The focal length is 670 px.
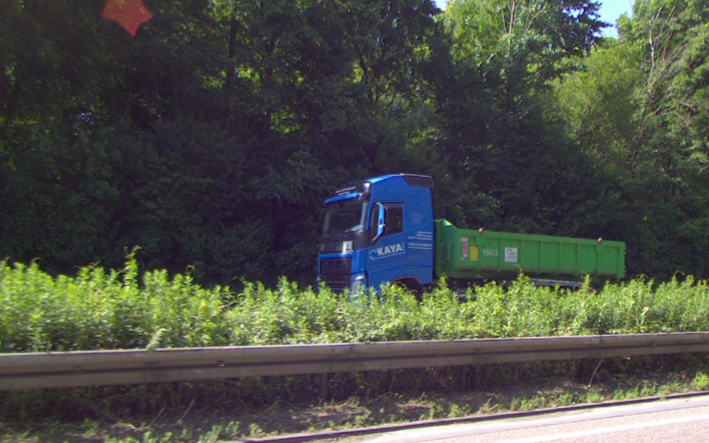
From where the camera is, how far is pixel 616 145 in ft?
113

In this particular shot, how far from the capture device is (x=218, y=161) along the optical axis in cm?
2503

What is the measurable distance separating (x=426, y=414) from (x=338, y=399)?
3.30 feet

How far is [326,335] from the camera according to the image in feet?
24.5

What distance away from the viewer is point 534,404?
26.2 feet

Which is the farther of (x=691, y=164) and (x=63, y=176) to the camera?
(x=691, y=164)

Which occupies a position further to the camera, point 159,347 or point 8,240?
point 8,240

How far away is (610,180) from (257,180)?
872 inches

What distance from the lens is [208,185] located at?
24.9 metres

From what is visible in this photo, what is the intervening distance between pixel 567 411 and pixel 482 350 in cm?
122

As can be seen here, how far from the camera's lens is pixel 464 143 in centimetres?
3148

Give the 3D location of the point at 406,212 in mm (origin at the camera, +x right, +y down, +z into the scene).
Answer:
(1487, -240, 19344)

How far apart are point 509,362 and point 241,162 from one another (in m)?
18.8

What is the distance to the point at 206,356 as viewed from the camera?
6.50 meters

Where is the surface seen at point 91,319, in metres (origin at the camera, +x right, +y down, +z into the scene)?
(-2.62, 0.95, 6.69)

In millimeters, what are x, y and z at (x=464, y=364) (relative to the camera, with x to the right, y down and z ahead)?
(1424, 1778, 8555)

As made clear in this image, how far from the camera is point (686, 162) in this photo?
125 feet

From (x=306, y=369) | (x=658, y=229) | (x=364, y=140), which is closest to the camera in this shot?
(x=306, y=369)

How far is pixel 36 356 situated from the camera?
18.8 ft

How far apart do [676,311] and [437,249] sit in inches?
269

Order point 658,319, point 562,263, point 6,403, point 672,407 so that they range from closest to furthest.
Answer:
point 6,403 < point 672,407 < point 658,319 < point 562,263

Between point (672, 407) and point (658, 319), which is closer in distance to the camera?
point (672, 407)

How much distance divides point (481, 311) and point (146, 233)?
1666 centimetres
